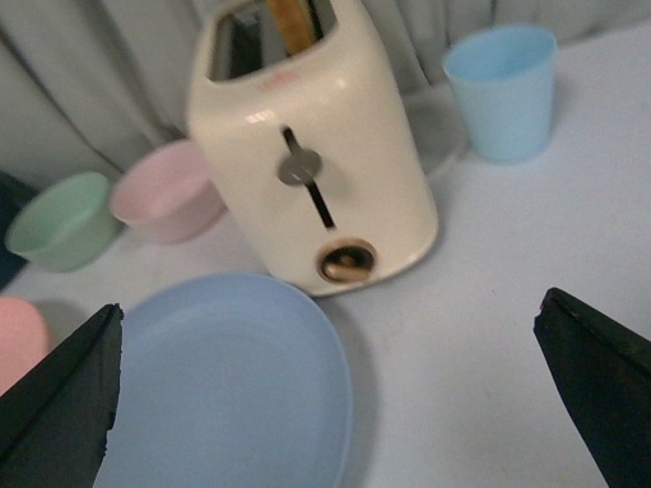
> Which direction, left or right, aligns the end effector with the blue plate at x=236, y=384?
left
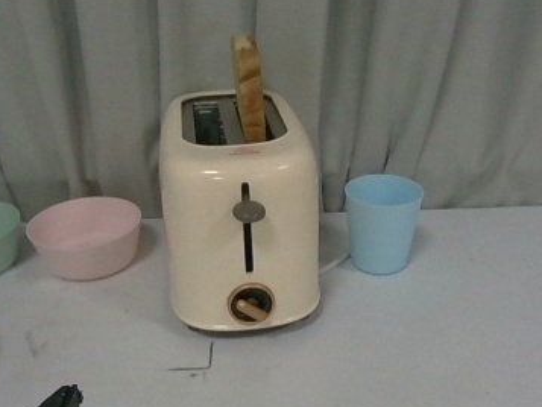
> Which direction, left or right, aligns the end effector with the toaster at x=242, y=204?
left
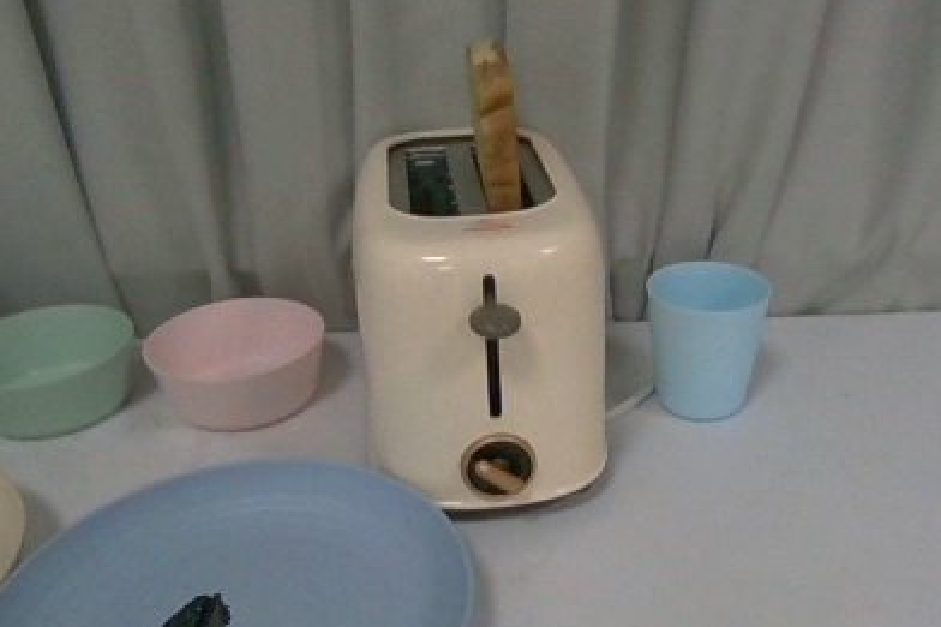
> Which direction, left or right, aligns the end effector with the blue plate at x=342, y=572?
left
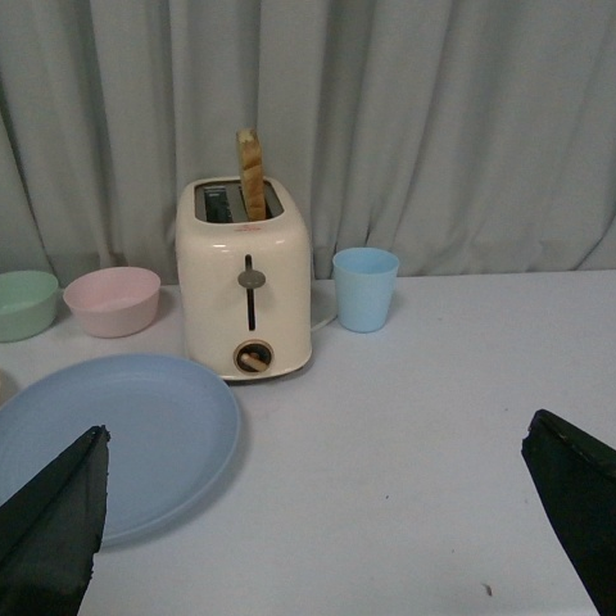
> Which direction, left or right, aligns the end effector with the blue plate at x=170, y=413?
left
